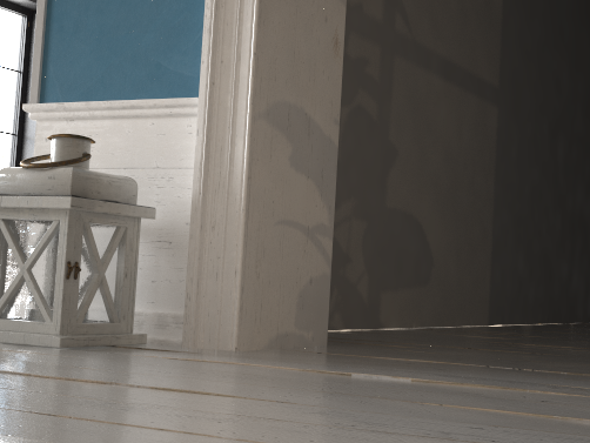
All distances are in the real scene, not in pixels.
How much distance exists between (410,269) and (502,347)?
1.15 m

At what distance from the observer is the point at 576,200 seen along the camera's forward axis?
6264mm

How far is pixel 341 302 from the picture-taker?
3747mm

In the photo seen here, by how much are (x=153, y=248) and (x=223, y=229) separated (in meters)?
0.23

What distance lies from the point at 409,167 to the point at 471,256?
2.61 ft

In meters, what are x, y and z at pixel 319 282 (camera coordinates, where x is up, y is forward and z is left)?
(-0.16, 2.73, -0.06)

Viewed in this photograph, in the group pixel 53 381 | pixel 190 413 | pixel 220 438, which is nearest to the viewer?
pixel 220 438

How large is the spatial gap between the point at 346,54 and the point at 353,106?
190mm

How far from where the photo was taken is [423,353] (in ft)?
8.78

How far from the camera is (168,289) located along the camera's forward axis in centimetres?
257

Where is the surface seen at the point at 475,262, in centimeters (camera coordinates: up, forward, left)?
(-19, 485, -85)

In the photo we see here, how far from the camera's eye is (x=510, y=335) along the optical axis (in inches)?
158

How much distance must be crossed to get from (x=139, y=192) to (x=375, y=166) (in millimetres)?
1492

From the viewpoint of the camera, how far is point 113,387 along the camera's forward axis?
156cm

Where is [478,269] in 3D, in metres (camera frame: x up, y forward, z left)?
(-0.23, 4.89, -0.87)

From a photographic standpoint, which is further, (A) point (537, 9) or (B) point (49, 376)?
(A) point (537, 9)

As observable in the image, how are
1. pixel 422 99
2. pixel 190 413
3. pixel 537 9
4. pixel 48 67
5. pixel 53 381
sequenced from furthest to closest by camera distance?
1. pixel 537 9
2. pixel 422 99
3. pixel 48 67
4. pixel 53 381
5. pixel 190 413

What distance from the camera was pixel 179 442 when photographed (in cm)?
106

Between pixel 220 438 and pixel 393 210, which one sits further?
pixel 393 210

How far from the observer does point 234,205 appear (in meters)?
2.45

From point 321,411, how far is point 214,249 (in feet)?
3.76

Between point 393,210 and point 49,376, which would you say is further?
point 393,210

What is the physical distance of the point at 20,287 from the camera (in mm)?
2396
